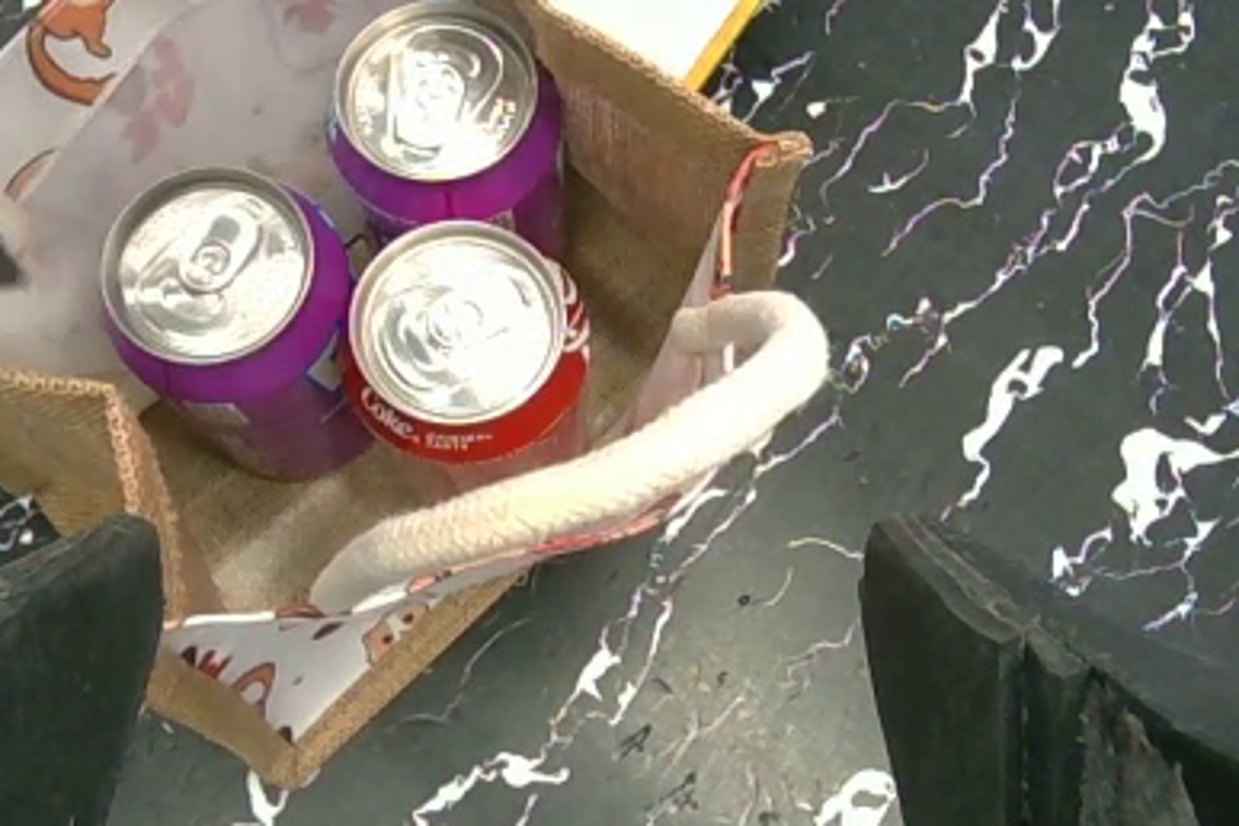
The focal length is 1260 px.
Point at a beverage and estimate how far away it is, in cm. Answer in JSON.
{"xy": [469, 321], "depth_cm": 31.3}
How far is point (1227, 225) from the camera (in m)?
0.450
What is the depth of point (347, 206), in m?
0.408
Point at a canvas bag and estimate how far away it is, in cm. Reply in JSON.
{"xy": [190, 46], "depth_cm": 34.1}
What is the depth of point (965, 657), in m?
0.116
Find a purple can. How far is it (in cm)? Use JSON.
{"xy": [228, 270], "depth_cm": 31.8}
